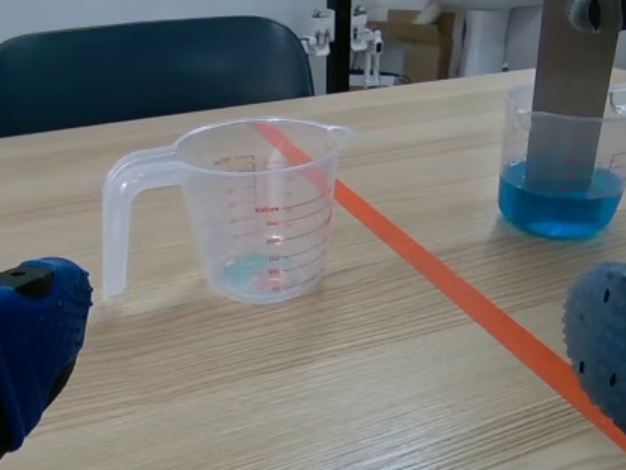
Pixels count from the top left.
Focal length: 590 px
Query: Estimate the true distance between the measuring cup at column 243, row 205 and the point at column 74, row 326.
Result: It comes to 20.0 centimeters.
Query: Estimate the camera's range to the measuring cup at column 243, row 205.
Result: I'd estimate 30.0 centimeters.
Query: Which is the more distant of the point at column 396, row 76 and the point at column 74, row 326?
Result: The point at column 396, row 76.
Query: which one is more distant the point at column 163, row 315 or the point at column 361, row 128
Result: That would be the point at column 361, row 128.
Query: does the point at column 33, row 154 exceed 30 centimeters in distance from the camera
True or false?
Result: true
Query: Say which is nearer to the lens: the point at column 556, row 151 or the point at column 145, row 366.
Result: The point at column 145, row 366 is in front.
